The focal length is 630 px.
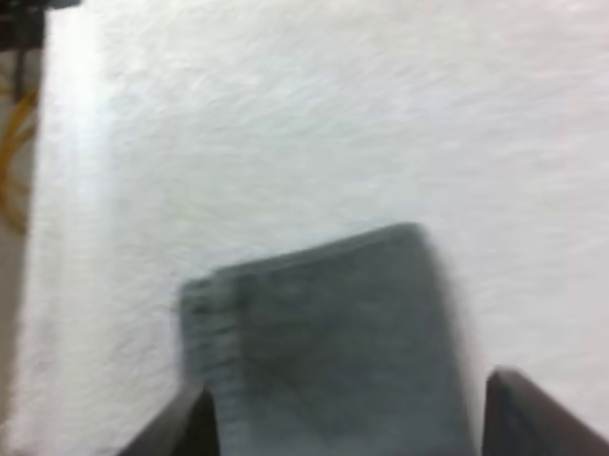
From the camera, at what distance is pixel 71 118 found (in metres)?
0.362

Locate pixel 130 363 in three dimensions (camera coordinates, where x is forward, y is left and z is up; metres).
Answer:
(0.328, 0.090, -0.071)

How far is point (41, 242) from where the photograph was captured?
1.133 feet

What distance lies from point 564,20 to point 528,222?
113 millimetres

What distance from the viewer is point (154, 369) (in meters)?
0.327

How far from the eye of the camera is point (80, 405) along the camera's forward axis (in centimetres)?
32.3

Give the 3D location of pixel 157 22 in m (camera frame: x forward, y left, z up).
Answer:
(0.369, 0.085, 0.119)

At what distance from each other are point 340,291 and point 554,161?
0.134m

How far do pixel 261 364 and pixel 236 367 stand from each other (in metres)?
0.012

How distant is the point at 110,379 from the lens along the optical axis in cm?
32.6

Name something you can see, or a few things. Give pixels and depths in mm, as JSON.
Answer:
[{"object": "mat", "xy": [334, 110], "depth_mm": 347}, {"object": "folded towel", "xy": [327, 346], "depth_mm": 297}]

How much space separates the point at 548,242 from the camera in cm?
32.3

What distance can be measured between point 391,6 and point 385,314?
174mm

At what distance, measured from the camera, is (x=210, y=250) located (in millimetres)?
339

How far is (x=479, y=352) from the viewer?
0.316m

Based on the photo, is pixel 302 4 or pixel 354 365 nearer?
pixel 354 365
